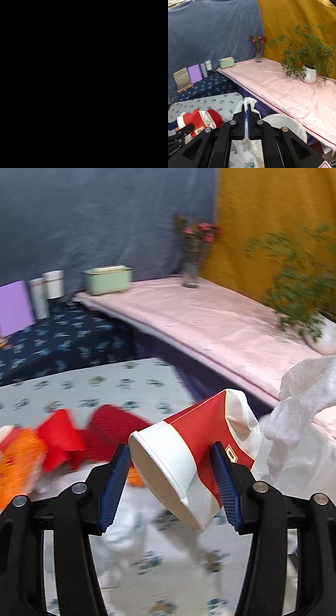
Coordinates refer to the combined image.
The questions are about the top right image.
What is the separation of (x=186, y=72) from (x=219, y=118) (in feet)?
2.891

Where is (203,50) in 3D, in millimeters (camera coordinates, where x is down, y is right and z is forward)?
(-443, -626, 834)

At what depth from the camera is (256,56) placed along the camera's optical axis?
1137 mm

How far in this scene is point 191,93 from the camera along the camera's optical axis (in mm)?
646

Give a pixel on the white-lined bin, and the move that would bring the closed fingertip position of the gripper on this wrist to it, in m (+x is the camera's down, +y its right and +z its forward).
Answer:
(288,124), offset (0.166, 0.204, 0.222)

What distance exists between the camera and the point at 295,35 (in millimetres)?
662

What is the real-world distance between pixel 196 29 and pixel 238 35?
610 mm

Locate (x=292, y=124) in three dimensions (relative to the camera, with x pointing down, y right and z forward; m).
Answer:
(0.199, 0.208, 0.330)

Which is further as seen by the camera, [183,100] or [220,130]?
[183,100]

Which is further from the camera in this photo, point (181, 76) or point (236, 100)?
point (181, 76)

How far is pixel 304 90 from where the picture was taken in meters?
0.504

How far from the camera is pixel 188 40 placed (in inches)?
25.14

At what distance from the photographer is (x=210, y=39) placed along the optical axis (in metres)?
0.818

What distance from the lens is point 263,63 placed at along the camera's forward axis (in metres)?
1.079

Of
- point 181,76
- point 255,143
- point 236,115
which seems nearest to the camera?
point 236,115

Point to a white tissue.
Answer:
(249,101)

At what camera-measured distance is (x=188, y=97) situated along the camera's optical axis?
0.587 metres

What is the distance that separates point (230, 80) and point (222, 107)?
47.5 centimetres

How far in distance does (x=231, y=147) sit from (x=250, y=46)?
125.9cm
